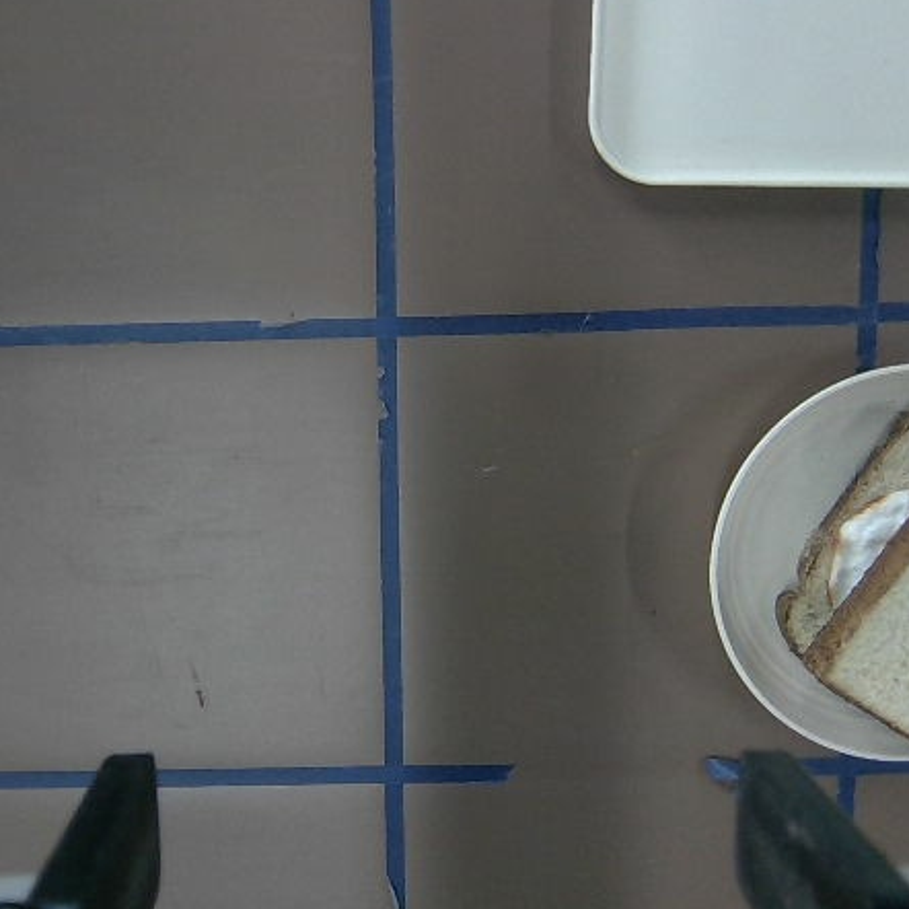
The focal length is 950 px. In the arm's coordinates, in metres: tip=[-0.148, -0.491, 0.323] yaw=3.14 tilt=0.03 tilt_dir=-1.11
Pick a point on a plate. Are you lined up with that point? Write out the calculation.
Plate: at (805, 461)
Going straight down, the gripper lands at: (404, 492)
Offset right in the image ≈ 0.202 m
Offset up in the image ≈ 0.012 m
Image right, in the arm's axes = (cos(yaw), sin(yaw)) = (cos(3.14), sin(3.14)) = (-1.000, 0.002)
Image up, in the arm's axes = (-sin(yaw), cos(yaw)) = (-0.002, -1.000)
Move = offset right * image right + offset up * image up = 0.202 * (-1.000, 0.002) + 0.012 * (-0.002, -1.000) = (-0.202, -0.012) m
New position = tip + move = (-0.148, -0.491) + (-0.202, -0.012) = (-0.350, -0.503) m
Distance to move = sqrt((-0.202)^2 + (-0.012)^2) = 0.202 m
Lined up (within 0.02 m)? 0.202 >= 0.02, so no
